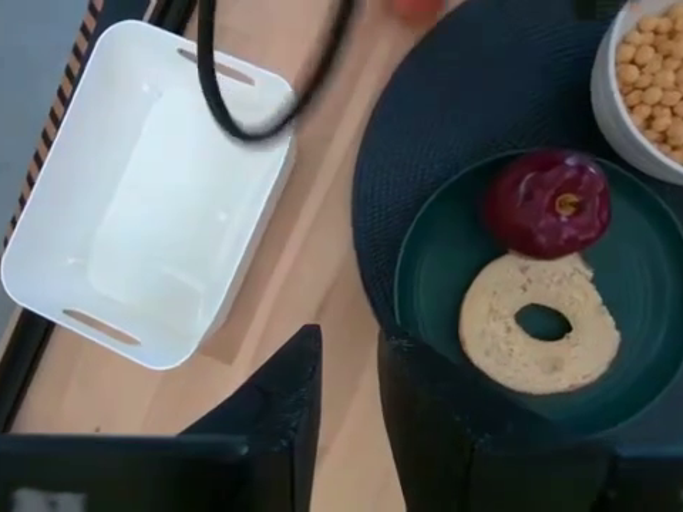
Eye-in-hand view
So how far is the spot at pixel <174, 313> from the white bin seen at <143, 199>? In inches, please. The real-world distance between the spot at pixel <174, 313> and the white bin seen at <143, 199> is approximately 3.7 inches.
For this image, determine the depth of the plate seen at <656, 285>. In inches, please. Seen from the camera, the plate seen at <656, 285> lies at a depth of 13.2 inches.
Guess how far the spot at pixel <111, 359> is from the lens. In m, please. The spot at pixel <111, 359> is at a depth of 0.351 meters.
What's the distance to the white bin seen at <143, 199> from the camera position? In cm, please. The white bin seen at <143, 199> lies at roughly 35.2 centimeters from the camera.
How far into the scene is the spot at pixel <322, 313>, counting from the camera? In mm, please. The camera is separated from the spot at pixel <322, 313> by 352 millimeters.
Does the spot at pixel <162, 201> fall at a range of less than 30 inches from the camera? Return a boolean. true
